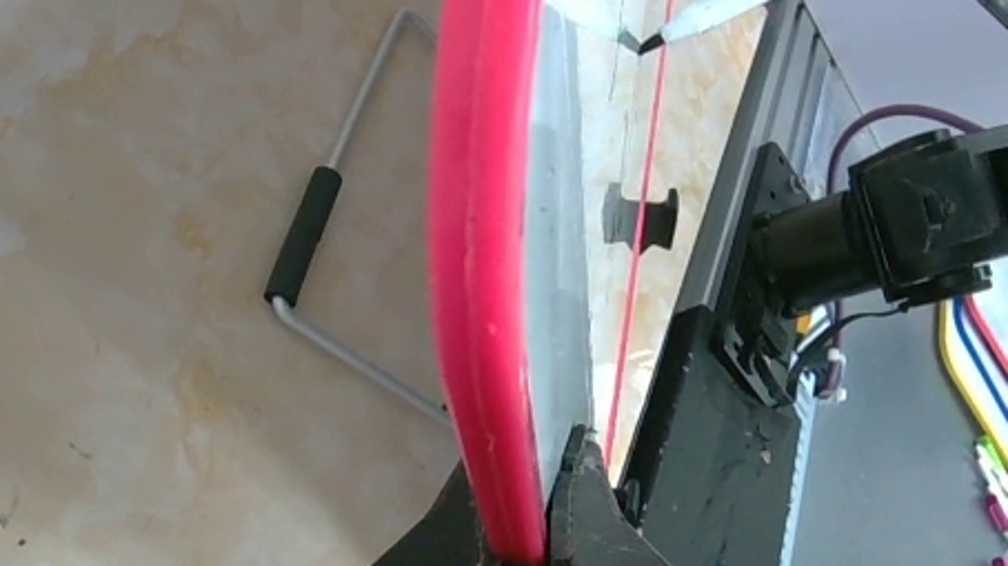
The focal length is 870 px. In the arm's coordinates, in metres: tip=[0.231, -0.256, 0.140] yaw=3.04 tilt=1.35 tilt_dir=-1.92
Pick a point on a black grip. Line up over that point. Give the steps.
Black grip: at (316, 207)
Going straight down, the gripper lands at: (185, 544)
Gap right in the image ≈ 0.027 m
Gap up in the image ≈ 0.115 m
Image right, in the arm's axes = (cos(yaw), sin(yaw)) = (cos(3.04), sin(3.04)) = (-0.995, 0.101)
Image up, in the arm's axes = (-sin(yaw), cos(yaw)) = (-0.101, -0.995)
Move = gap right × image right + gap up × image up = 0.027 × (-0.995, 0.101) + 0.115 × (-0.101, -0.995) = (-0.038, -0.112) m
Target = tip + move = (0.231, -0.256) + (-0.038, -0.112) = (0.193, -0.368) m
Length of the move = √((-0.038)² + (-0.112)²) = 0.118 m
Lined up before the move (within 0.02 m)? 0.118 ≥ 0.02, so no
